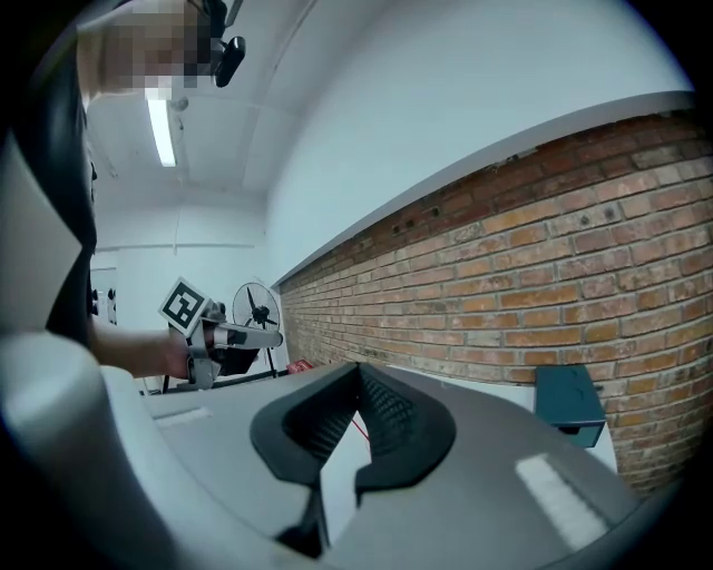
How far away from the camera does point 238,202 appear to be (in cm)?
236.5

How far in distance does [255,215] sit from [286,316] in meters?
1.831

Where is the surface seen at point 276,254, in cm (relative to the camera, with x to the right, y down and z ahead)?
(-101.8, -32.6, 193.5)

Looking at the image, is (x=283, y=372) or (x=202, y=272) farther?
(x=283, y=372)

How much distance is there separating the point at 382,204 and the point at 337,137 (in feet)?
2.171

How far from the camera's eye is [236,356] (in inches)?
9.36

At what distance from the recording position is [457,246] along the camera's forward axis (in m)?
0.522

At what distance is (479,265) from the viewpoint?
46.8 cm

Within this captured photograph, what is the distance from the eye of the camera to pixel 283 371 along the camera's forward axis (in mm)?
2365

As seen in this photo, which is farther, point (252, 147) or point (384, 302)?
point (252, 147)

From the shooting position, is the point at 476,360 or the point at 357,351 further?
the point at 357,351

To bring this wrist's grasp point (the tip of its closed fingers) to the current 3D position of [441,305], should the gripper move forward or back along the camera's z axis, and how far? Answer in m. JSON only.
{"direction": "forward", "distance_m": 0.469}

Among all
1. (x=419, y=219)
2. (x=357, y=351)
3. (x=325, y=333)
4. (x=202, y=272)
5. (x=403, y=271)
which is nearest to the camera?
(x=419, y=219)

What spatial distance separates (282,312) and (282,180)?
1.855 meters

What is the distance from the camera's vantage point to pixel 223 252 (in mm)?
2158

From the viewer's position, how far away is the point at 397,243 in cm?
72.6

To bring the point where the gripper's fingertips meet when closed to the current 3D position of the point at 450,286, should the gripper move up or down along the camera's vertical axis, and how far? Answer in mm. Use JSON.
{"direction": "up", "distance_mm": 32}

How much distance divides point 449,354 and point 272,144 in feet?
9.032

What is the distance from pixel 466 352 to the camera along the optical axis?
49.9cm

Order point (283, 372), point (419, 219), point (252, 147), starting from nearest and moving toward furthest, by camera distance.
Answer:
point (419, 219)
point (252, 147)
point (283, 372)

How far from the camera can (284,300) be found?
229.3cm

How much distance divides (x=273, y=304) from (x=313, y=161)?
1763mm

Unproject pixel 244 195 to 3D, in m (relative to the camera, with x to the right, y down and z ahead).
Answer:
(-2.013, -1.497, 2.424)

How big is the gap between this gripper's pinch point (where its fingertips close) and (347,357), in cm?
107.5

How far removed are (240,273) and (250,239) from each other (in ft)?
1.898

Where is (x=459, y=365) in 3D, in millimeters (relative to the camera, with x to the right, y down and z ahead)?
(358, 305, 514)

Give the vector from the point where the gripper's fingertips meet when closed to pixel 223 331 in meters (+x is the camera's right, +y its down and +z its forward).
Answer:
(-0.196, 0.022, 0.099)
